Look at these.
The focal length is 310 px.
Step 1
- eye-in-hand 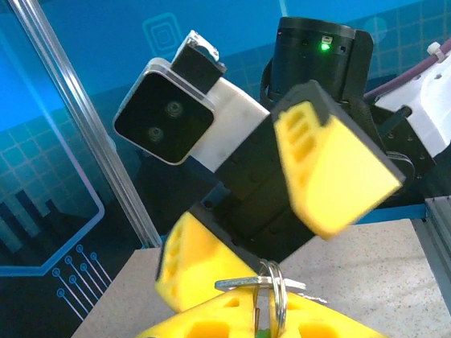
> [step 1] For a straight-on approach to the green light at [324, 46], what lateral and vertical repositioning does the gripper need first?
4.0 cm to the right; 6.5 cm up
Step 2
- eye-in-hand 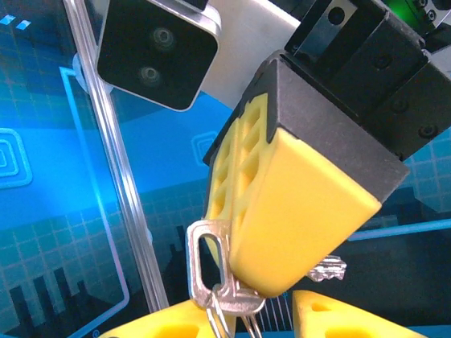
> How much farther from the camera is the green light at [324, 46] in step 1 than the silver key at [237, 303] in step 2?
13.1 cm
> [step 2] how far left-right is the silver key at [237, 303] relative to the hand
0.6 cm to the left
